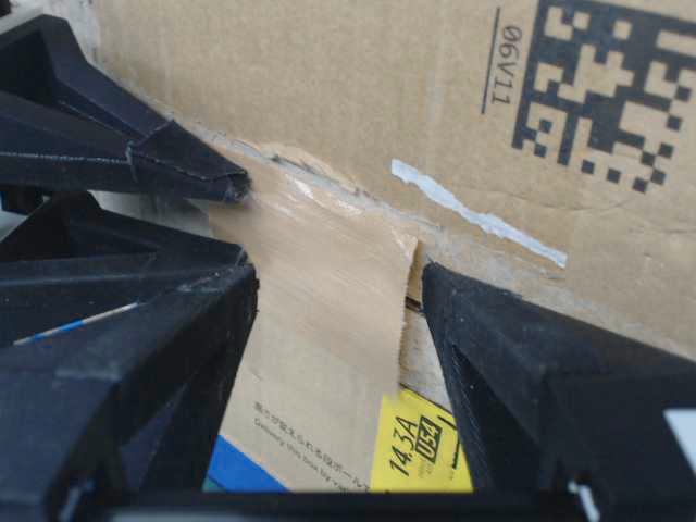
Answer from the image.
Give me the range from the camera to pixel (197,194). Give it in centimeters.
17.2 cm
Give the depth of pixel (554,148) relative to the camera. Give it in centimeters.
12.7 cm
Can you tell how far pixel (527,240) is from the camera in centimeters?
13.8 cm
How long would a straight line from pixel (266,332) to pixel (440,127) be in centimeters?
9.3 cm
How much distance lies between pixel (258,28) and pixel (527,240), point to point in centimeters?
8.2 cm
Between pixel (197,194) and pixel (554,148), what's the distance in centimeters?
8.7 cm
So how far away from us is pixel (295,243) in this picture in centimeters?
18.3 cm
